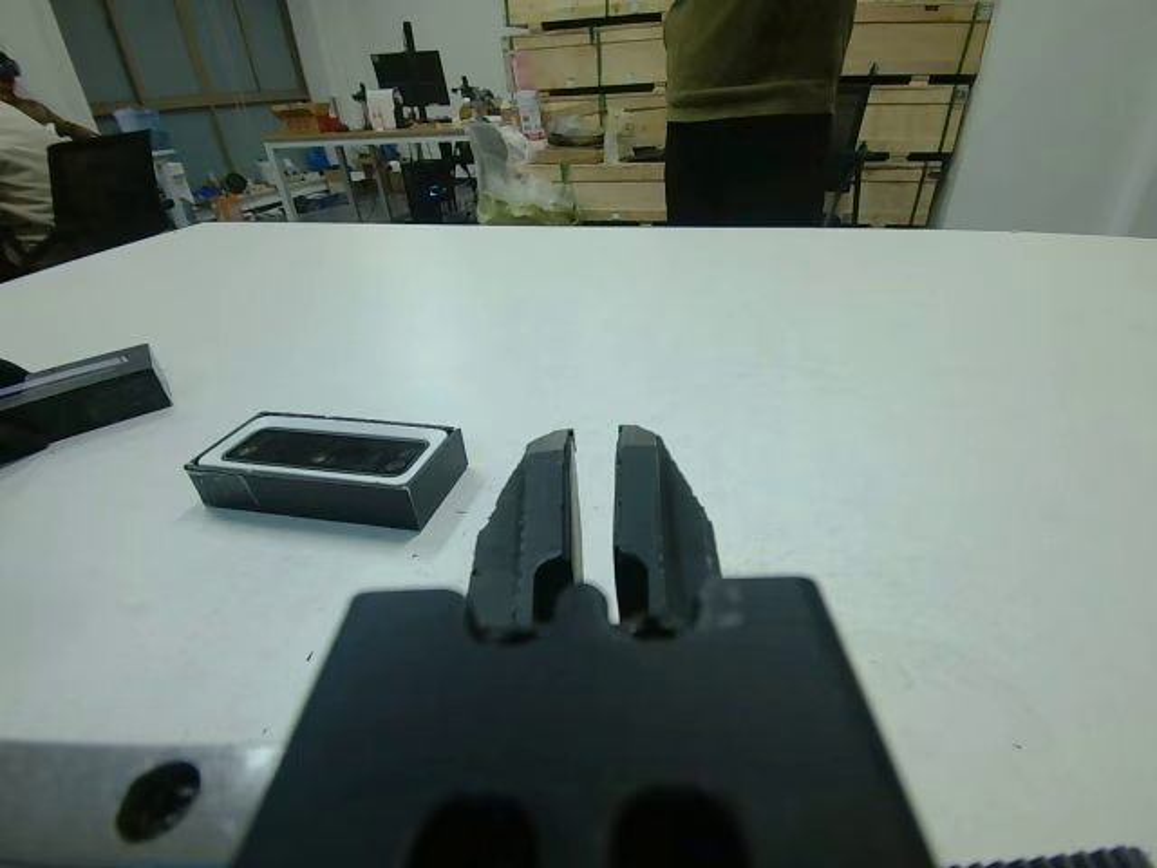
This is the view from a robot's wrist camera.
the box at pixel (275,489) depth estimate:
22.7 centimeters
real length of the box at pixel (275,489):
11.1 centimeters
